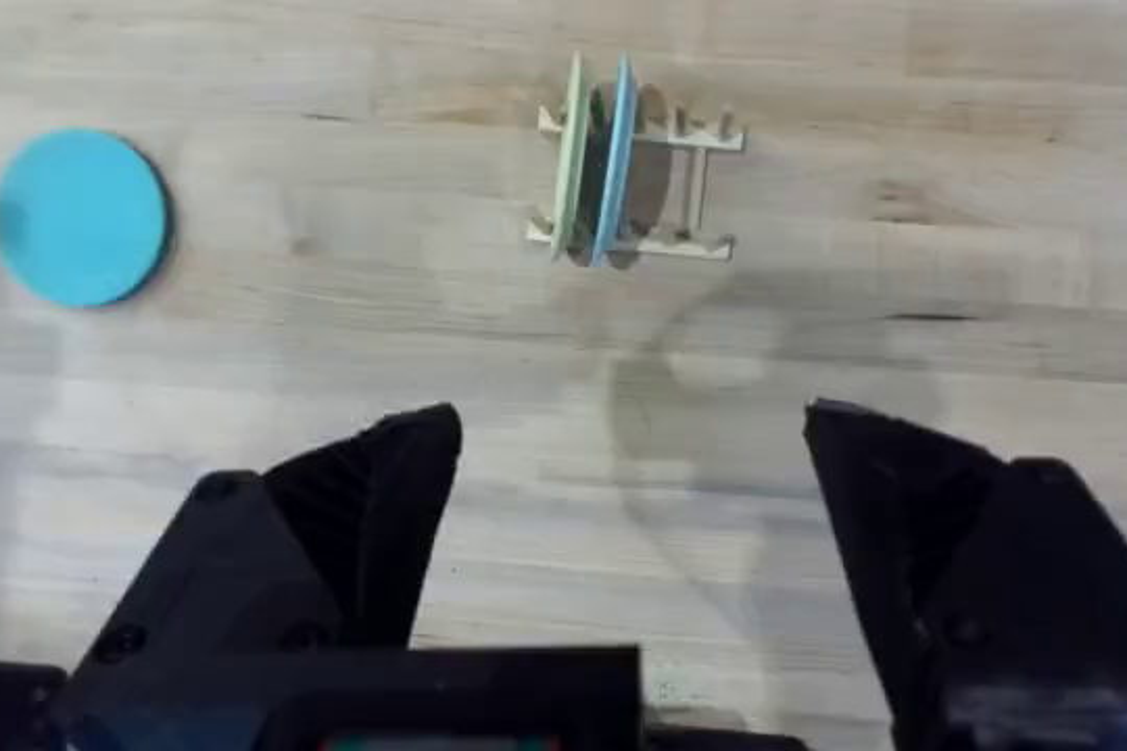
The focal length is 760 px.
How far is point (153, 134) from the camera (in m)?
0.499
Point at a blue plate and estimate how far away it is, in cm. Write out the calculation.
Pixel: (78, 207)
Edge pixels: (17, 155), (143, 280)
Span in pixels = √((143 − 17)² + (280 − 155)²) = 177 px
Real span ≈ 11.7 cm
Depth = focal length × real span ÷ span in pixels = 760 × 11.7 ÷ 177 = 50.2 cm
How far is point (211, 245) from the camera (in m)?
0.500
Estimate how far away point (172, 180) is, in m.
0.499
